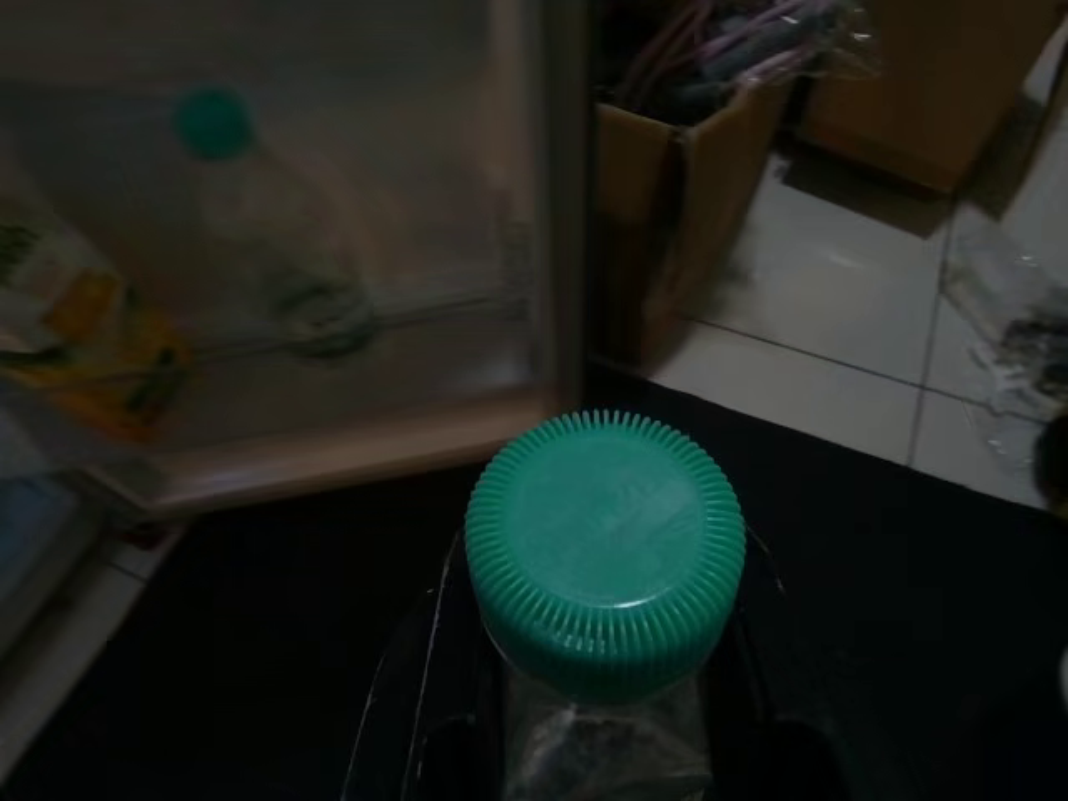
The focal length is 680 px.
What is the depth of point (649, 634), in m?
0.07
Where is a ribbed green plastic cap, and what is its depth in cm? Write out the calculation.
Position in the image: (606, 529)
Opposite edges: (604, 413), (604, 701)
Size in the image = 701 - 413 = 288 px
Actual size: about 3.2 cm
Distance from the camera = focal length * actual size / size in the image = 680 * 3.2 / 288 = 7.6 cm
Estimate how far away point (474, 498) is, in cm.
7.8
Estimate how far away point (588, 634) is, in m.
0.07
